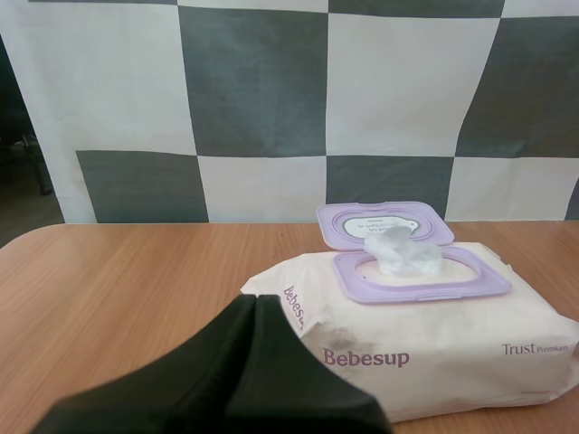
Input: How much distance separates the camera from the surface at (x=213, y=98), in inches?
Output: 15.1 inches
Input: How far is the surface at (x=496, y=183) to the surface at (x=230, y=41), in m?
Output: 0.356 meters
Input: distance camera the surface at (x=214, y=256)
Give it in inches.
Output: 14.9 inches
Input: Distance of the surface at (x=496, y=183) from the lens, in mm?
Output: 438 millimeters
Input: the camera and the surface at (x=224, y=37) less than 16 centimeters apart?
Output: no
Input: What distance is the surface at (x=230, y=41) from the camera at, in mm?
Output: 354 millimeters
